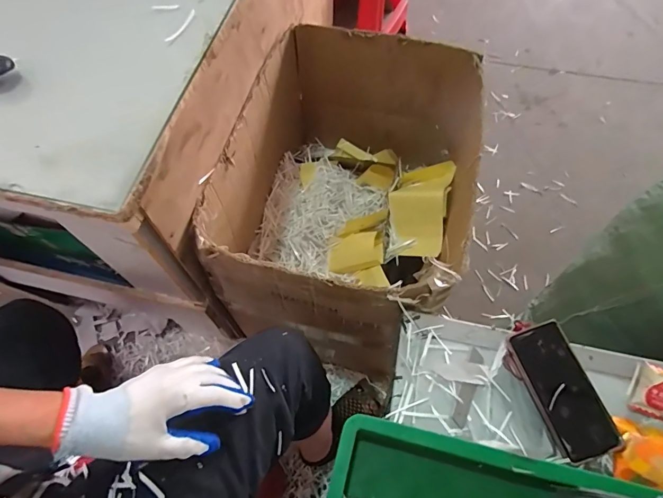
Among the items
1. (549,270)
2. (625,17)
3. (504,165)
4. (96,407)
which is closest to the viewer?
(96,407)

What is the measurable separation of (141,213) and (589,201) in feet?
4.277

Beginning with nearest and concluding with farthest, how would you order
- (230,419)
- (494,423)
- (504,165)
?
(230,419)
(494,423)
(504,165)

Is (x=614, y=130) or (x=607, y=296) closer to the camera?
(x=607, y=296)

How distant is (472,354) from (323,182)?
0.540 m

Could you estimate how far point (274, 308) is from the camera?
0.727 meters

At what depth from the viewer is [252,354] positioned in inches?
19.71

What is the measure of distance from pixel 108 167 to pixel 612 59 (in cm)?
192.0

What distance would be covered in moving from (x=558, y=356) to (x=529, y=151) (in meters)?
1.052

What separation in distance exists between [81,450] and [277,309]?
40.3 centimetres

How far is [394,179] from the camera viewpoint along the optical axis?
0.934m

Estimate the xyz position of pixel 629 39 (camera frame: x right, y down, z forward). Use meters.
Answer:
(1.195, -0.838, 1.604)

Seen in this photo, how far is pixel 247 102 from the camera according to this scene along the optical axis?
72.0 centimetres

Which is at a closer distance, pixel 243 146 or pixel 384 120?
pixel 243 146

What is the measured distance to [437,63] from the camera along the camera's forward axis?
833mm

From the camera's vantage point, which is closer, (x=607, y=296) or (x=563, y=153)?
(x=607, y=296)

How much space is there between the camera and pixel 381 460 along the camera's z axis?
1.535 feet

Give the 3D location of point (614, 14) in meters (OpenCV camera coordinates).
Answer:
(1.197, -0.993, 1.694)

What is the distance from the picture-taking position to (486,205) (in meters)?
1.273

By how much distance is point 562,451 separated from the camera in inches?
19.13

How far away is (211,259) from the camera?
1.993ft

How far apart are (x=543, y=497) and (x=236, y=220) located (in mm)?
622

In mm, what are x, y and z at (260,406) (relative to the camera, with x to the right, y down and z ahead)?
(-82, 181, 462)
